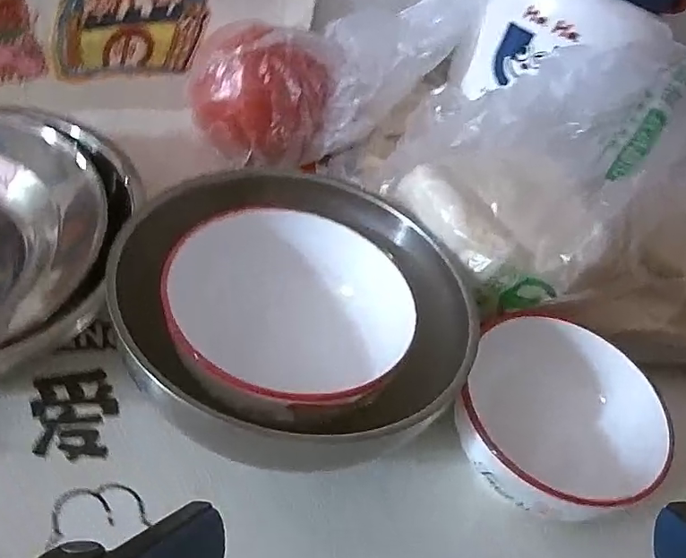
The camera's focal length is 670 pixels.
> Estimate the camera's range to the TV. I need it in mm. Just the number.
Not in view
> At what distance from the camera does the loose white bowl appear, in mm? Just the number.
251
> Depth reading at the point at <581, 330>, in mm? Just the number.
260
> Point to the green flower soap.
No green flower soap visible
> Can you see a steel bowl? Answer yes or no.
Yes
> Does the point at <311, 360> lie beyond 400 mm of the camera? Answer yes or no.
No
